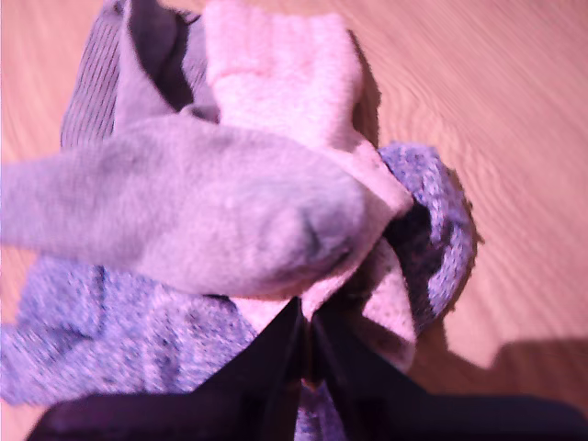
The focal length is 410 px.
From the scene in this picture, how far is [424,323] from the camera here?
163 mm

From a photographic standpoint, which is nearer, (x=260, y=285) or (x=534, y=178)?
(x=260, y=285)

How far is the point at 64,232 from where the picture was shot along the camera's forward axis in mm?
193

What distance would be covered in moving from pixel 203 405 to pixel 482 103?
188 mm

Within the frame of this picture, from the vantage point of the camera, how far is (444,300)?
16.3 cm

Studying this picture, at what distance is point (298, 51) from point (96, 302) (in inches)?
5.99

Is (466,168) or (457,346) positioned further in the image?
(466,168)

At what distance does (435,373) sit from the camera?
162 millimetres

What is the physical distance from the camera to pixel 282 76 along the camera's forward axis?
0.190 m

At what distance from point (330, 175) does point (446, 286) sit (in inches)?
2.63

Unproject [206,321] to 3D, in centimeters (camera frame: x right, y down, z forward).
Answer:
(-3.8, 4.0, 16.9)

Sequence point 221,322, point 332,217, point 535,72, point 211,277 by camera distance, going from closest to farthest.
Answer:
point 332,217 → point 211,277 → point 221,322 → point 535,72

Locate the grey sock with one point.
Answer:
(197, 207)

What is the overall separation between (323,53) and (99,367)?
171mm

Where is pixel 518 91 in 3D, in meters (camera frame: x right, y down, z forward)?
(0.100, -0.060, 0.192)

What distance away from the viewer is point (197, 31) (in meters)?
0.248

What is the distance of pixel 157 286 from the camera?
185 mm

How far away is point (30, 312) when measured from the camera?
0.199 m
